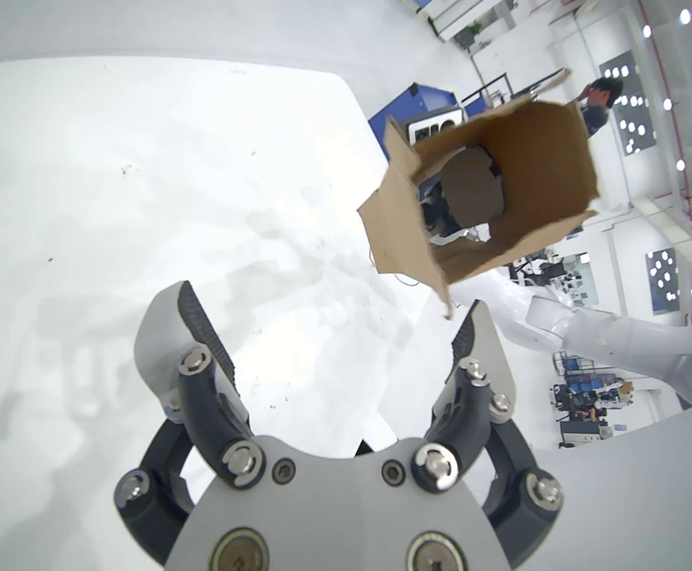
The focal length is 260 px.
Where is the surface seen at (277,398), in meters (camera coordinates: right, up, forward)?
(-0.073, -0.131, 0.318)

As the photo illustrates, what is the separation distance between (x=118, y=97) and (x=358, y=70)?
2.972 m

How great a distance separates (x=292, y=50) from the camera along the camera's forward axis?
176.3cm

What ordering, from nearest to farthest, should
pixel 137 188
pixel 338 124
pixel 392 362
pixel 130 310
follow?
pixel 130 310, pixel 137 188, pixel 392 362, pixel 338 124

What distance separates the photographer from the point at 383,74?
2879mm

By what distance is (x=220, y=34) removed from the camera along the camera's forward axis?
1.322 metres

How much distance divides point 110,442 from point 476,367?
0.278 m

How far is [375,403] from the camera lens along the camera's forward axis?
445 millimetres

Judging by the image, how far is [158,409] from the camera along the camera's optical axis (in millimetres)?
230

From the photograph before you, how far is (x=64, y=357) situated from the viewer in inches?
7.55

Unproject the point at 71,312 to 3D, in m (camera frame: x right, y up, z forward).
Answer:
(-0.219, -0.017, 0.201)

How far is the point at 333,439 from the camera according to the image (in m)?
0.364

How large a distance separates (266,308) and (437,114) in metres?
0.296

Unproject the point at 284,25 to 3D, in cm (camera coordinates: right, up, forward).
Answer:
(-37.9, 194.3, 176.2)

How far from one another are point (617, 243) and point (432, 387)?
5.735 meters

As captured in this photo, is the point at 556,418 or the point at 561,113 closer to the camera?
the point at 561,113

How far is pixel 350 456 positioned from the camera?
1.239ft

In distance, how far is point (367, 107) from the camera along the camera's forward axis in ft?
7.798

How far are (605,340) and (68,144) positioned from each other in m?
0.742

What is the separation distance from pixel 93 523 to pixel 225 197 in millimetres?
342

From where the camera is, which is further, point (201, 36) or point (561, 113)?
point (201, 36)

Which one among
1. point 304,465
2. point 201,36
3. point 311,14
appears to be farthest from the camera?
point 311,14
